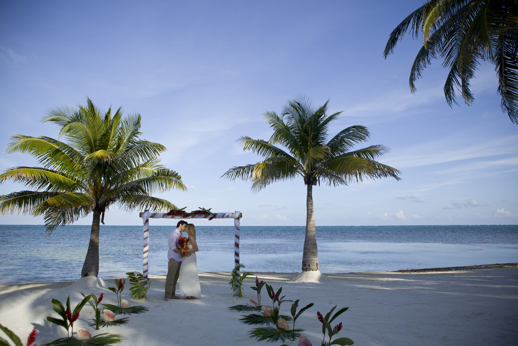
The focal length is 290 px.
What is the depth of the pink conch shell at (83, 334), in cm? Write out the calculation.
Endpoints: (74, 335), (91, 335)
Real span ≈ 22.8 cm
Apparent span = 91 - 74 = 17 px
Depth = focal length × real span / apparent span = 290 × 22.8 / 17 = 388.9 cm
